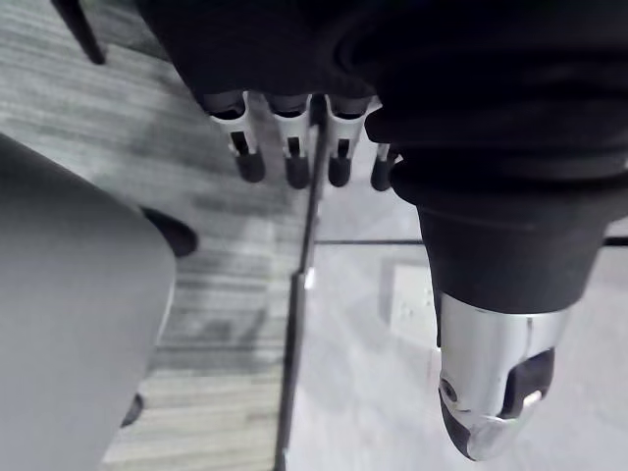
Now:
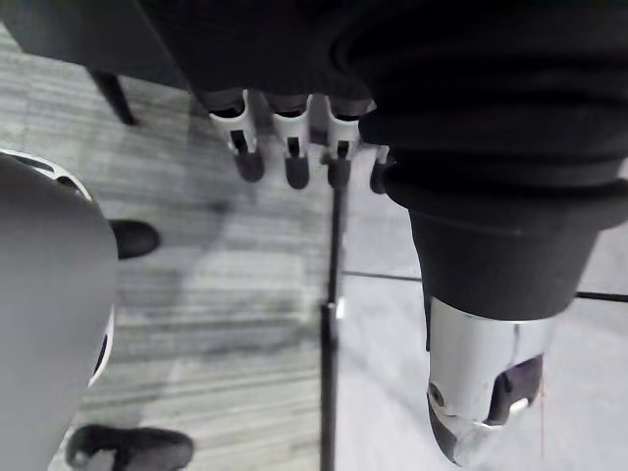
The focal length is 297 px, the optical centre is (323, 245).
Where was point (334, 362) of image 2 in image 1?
[298, 334]
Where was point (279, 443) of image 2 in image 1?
[235, 410]
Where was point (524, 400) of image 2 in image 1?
on the gripper
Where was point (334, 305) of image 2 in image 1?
[303, 276]
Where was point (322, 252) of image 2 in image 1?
[296, 220]
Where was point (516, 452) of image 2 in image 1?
hidden
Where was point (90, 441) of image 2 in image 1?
hidden
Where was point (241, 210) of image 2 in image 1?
[213, 167]
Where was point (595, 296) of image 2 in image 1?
hidden
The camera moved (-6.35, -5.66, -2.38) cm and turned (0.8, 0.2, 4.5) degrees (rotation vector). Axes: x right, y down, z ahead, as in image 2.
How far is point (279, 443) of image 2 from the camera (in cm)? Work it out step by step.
Match in image 1: (235, 410)
Lens distortion: small
Without the rotation = (235, 410) rotated by (-0.8, -0.2, -4.5) degrees = (247, 422)
Parallax in x = 247 - 279 = -32 px
Pixels from centre = 247 - 323 = -76 px
Depth = (focal length × move right - pixels from centre × move ahead) / parallax = (297 × (-6.35) - (-76) × (-2.38)) / (-32) = (-1885.95 - 180.88) / (-32) = -2066.83 / (-32) = 64.6 cm
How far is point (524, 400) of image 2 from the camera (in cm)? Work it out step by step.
Match in image 1: it moves with the camera, so can't triangulate
Depth ≈ 8.5 cm
